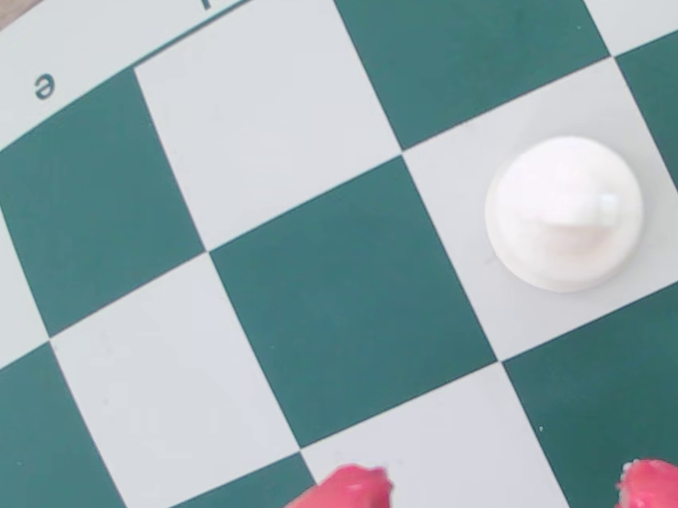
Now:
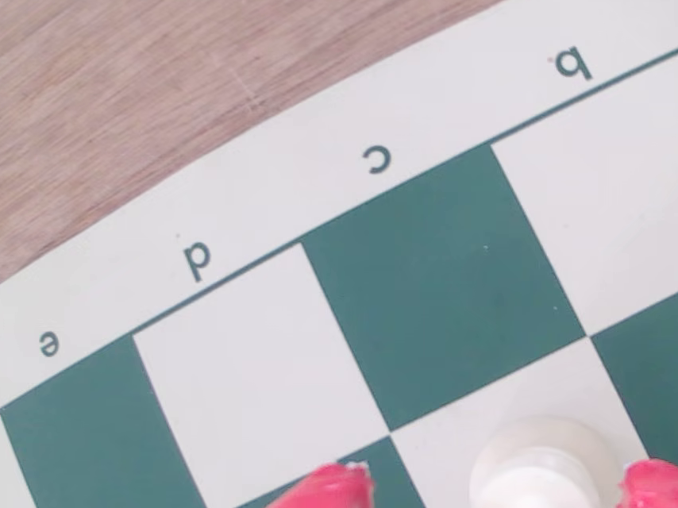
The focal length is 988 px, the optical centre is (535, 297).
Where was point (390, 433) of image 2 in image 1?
[401, 153]
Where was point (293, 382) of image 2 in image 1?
[303, 105]
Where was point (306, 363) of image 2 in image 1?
[318, 85]
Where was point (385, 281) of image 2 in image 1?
[404, 0]
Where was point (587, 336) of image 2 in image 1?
[612, 56]
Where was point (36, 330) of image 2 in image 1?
[32, 74]
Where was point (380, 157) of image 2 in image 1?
out of view
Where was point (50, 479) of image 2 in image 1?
[38, 229]
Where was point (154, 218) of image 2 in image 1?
out of view
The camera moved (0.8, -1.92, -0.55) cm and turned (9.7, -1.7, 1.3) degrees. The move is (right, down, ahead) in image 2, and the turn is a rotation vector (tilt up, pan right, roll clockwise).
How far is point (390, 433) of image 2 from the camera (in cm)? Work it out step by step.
Match in image 1: (401, 153)
Lens distortion: small
Without the rotation = (401, 153) rotated by (-9.7, 1.7, -1.3) degrees = (431, 324)
Disparity in y = 324 - 433 = -109 px
Pixels from centre = 324 - 297 = 27 px
Depth = (focal length · move down - pixels from centre · move ahead) / disparity = (988 · (-1.92) - 27 · (-0.55)) / (-109) = (-1896.96 - (-14.85)) / (-109) = -1882.11 / (-109) = 17.3 cm
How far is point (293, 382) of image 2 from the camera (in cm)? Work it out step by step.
Match in image 1: (303, 105)
Lens distortion: too large to triangulate
Depth by eye ≈ 16.6 cm
